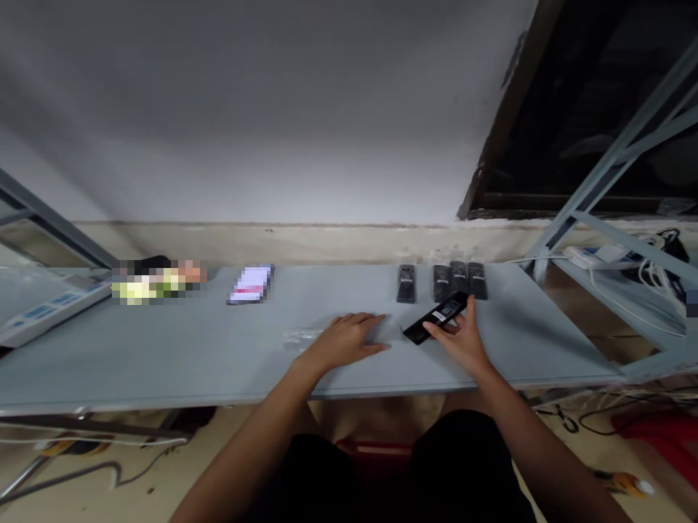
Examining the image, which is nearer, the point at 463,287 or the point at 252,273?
the point at 463,287

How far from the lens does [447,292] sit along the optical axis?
53.1 centimetres

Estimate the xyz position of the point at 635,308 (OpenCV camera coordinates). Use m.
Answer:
(0.594, 0.132, 0.398)

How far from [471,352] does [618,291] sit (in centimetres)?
44.6

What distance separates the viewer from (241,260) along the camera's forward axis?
720 mm

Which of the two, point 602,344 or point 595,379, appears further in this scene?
point 602,344

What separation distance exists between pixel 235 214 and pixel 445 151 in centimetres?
57.4

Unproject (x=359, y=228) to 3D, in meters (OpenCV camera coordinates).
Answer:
(0.032, -0.121, 0.648)

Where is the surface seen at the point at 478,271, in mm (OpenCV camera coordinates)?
(358, 35, 596)

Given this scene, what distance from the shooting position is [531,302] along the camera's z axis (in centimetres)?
49.1

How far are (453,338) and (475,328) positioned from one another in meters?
0.050

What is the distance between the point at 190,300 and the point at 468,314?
0.602m

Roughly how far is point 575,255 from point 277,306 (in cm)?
78.5

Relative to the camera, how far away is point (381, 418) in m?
0.908

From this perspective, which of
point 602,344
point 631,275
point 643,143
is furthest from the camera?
point 602,344

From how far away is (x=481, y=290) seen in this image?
53.8 centimetres

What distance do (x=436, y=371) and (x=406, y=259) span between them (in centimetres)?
36.8

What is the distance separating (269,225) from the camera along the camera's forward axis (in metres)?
0.677

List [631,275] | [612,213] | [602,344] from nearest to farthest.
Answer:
[631,275], [612,213], [602,344]

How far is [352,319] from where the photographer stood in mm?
444

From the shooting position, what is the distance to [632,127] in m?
0.319

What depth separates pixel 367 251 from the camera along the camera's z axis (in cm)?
66.7

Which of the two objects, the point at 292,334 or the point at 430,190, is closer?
the point at 292,334
